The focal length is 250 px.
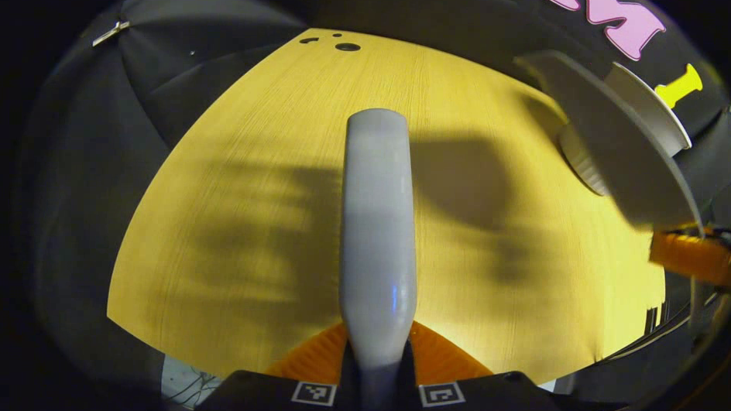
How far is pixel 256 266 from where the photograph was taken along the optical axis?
0.626ft

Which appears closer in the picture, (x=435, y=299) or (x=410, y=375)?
(x=410, y=375)

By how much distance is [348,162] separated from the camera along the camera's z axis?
0.399ft

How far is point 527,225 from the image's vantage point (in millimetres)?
255

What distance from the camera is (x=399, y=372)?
8.7cm

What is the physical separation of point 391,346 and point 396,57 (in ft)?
1.671

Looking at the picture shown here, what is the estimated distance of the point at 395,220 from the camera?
0.355 feet

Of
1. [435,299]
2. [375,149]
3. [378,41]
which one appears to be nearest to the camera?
[375,149]

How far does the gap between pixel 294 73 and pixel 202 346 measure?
41.9 cm

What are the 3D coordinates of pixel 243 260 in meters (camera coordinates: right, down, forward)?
(-0.106, 0.053, 0.191)

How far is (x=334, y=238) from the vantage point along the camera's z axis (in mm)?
214

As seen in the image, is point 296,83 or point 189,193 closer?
point 189,193

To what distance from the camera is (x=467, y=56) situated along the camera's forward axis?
46.4 cm

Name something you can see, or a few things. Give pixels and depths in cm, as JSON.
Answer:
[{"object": "broom", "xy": [377, 235], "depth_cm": 10.5}]

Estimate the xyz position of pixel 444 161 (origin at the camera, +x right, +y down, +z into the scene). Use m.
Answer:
(0.094, -0.061, 0.282)

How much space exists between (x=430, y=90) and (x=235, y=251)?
1.231 ft

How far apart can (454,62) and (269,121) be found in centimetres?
43.5

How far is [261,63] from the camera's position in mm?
345
